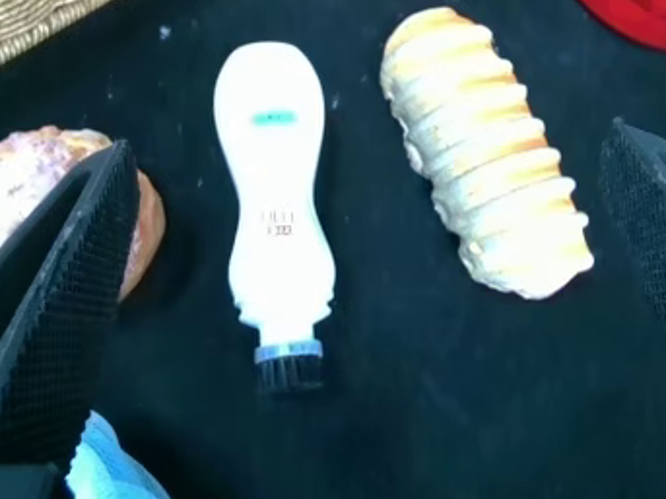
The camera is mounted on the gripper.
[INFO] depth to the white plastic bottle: 10.6 in
